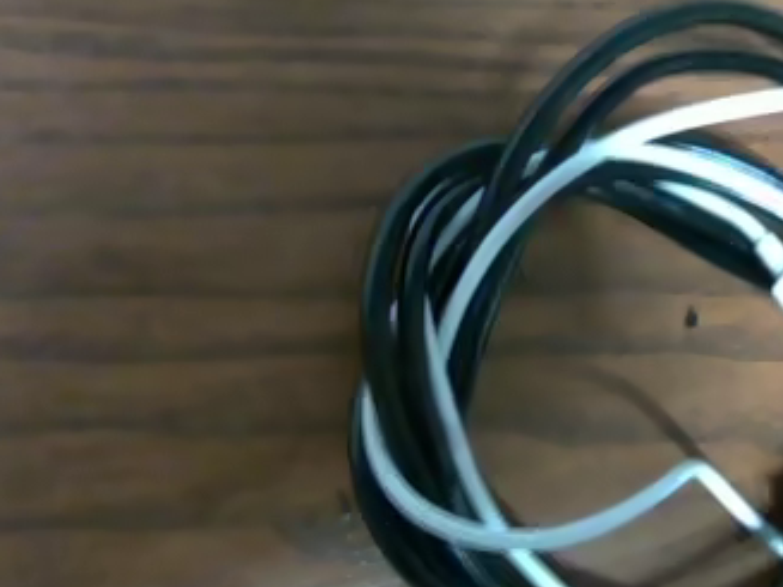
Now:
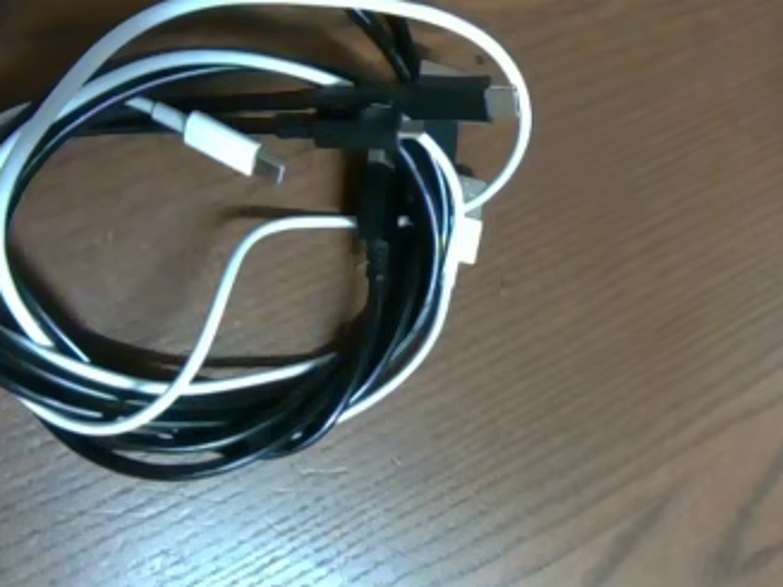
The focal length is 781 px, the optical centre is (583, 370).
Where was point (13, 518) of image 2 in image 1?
out of view
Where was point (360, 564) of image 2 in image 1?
out of view
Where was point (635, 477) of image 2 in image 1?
out of view
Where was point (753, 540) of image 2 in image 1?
out of view
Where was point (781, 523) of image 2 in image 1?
out of view
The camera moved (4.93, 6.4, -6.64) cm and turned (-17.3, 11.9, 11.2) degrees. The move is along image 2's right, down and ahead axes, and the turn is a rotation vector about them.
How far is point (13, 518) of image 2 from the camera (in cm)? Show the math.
Same point in image 1: out of view, so can't triangulate
Depth: about 18.9 cm
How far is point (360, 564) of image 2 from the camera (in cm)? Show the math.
Same point in image 1: out of view, so can't triangulate
Depth: about 23.9 cm
